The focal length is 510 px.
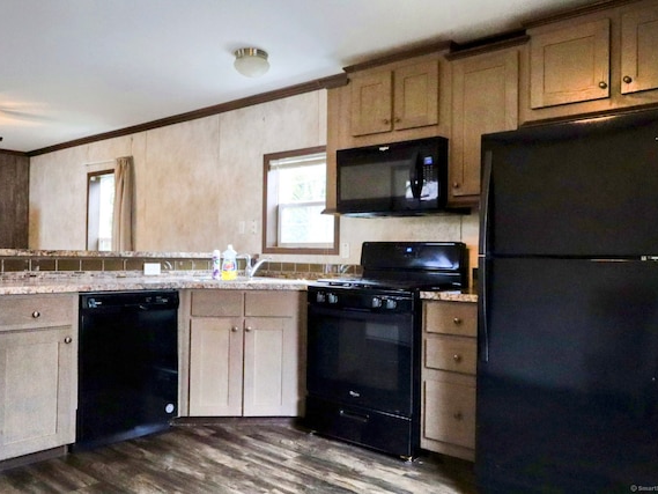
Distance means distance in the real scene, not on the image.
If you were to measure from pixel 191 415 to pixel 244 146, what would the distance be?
7.17 ft

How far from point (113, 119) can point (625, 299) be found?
475 cm

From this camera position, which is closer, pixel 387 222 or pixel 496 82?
pixel 496 82

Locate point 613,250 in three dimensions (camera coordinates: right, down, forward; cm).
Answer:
(104, 1, 185)

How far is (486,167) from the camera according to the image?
2.18 metres

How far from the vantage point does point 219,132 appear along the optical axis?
4462mm

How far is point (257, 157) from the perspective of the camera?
4.17 m

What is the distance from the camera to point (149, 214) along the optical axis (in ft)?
16.7

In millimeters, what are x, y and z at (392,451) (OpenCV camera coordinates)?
(327, 1050, 2628)

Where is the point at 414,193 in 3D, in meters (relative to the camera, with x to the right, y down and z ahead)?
(0.48, -0.30, 2.88)

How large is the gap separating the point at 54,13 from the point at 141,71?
34.7 inches

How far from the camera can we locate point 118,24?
287 cm

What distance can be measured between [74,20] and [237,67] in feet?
3.00

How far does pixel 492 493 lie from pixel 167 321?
194 centimetres

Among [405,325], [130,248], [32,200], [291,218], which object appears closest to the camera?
[405,325]

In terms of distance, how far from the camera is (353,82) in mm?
3285

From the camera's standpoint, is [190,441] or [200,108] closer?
[190,441]

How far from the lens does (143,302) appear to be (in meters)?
2.89

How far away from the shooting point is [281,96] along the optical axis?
13.0ft

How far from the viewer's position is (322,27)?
9.26 ft

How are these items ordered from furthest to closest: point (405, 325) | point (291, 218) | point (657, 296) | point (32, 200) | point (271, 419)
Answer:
1. point (32, 200)
2. point (291, 218)
3. point (271, 419)
4. point (405, 325)
5. point (657, 296)

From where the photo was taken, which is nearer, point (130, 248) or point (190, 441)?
point (190, 441)

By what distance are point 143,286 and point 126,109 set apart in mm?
2433
